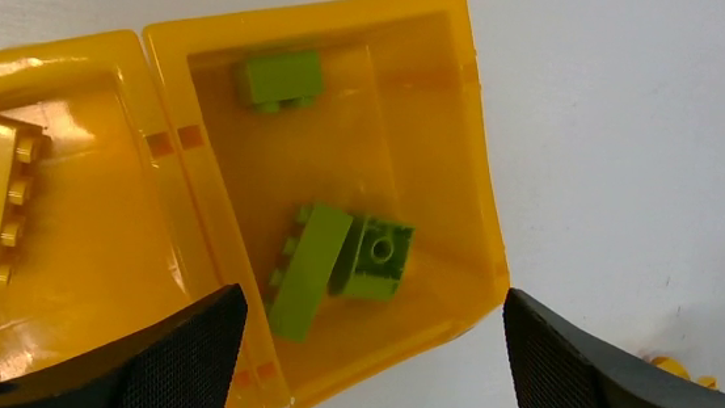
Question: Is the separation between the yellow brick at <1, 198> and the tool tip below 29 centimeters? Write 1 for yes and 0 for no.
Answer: 1

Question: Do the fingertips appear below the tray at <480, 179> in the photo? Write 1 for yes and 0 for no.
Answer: 1.

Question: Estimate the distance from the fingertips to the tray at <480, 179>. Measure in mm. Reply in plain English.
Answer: Straight-line range from the fingertips to the tray at <480, 179>: 95 millimeters.

